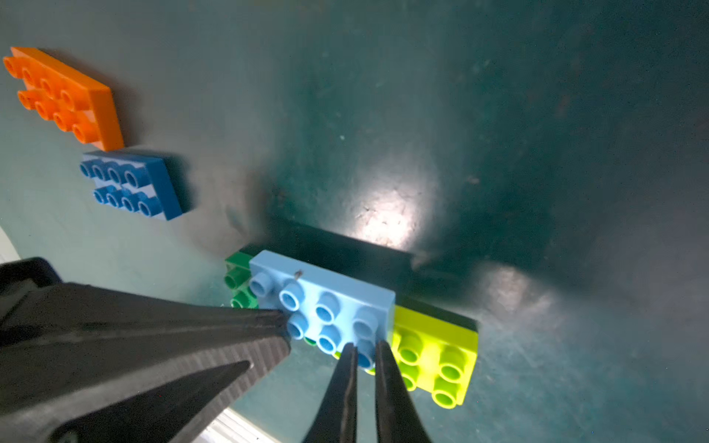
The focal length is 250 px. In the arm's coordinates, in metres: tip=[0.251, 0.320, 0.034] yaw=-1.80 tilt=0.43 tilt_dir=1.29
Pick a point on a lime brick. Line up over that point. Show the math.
Lime brick: pixel (434, 352)
Where the gripper would land: (357, 359)
Offset right in the image ≈ 0.026 m
Offset up in the image ≈ 0.002 m
Image right, in the arm's axes = (cos(yaw), sin(yaw)) = (cos(-1.80), sin(-1.80)) = (-0.227, -0.974)
Image up, in the arm's axes = (-sin(yaw), cos(yaw)) = (0.974, -0.227)
Move = offset right * image right + offset up * image up = 0.026 * (-0.227, -0.974) + 0.002 * (0.974, -0.227) = (-0.004, -0.026) m
Target = tip + move = (0.251, 0.320) + (-0.004, -0.026) = (0.247, 0.294) m
Length of the move = sqrt((-0.004)^2 + (-0.026)^2) = 0.026 m
Lined up before the move (within 0.02 m)? 0.026 >= 0.02, so no
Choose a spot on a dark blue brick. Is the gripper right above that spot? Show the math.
Dark blue brick: pixel (130, 184)
Where the gripper would land: (357, 359)
Offset right in the image ≈ -0.136 m
Offset up in the image ≈ 0.045 m
Image right, in the arm's axes = (cos(yaw), sin(yaw)) = (cos(-1.80), sin(-1.80)) = (-0.227, -0.974)
Image up, in the arm's axes = (-sin(yaw), cos(yaw)) = (0.974, -0.227)
Move = offset right * image right + offset up * image up = -0.136 * (-0.227, -0.974) + 0.045 * (0.974, -0.227) = (0.075, 0.122) m
Target = tip + move = (0.251, 0.320) + (0.075, 0.122) = (0.326, 0.442) m
Length of the move = sqrt(0.075^2 + 0.122^2) = 0.143 m
Lined up (within 0.02 m)? 0.143 >= 0.02, so no
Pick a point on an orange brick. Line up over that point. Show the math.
Orange brick: pixel (65, 95)
Where the gripper would land: (357, 359)
Offset right in the image ≈ -0.176 m
Offset up in the image ≈ 0.085 m
Image right, in the arm's axes = (cos(yaw), sin(yaw)) = (cos(-1.80), sin(-1.80)) = (-0.227, -0.974)
Image up, in the arm's axes = (-sin(yaw), cos(yaw)) = (0.974, -0.227)
Move = offset right * image right + offset up * image up = -0.176 * (-0.227, -0.974) + 0.085 * (0.974, -0.227) = (0.123, 0.152) m
Target = tip + move = (0.251, 0.320) + (0.123, 0.152) = (0.374, 0.472) m
Length of the move = sqrt(0.123^2 + 0.152^2) = 0.196 m
Lined up before the move (within 0.02 m)? 0.196 >= 0.02, so no
